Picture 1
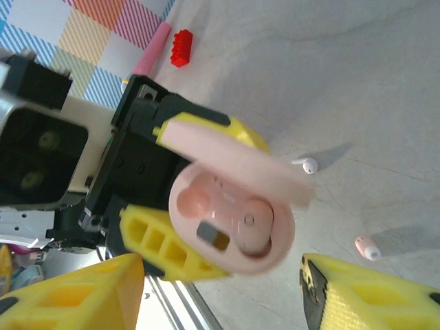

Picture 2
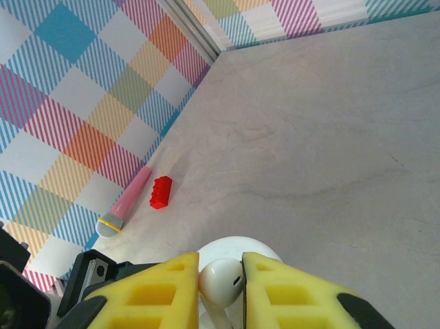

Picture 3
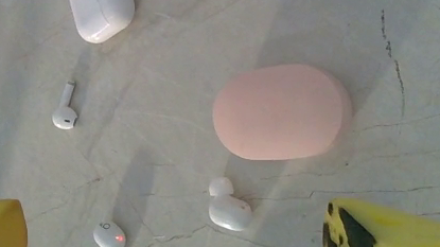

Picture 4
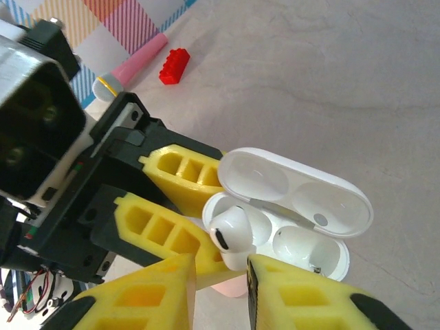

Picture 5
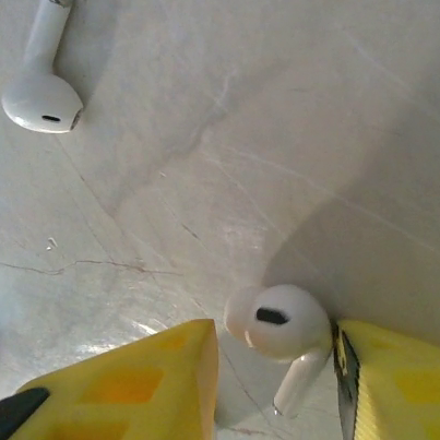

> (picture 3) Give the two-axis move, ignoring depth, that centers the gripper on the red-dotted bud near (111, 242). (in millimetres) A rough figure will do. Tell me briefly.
35 mm to the left and 130 mm down.
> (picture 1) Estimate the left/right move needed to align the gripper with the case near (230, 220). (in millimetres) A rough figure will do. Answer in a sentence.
It's 4 mm to the right.
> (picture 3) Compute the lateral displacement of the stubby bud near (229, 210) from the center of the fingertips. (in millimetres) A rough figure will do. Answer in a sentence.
I'd say 28 mm to the right.
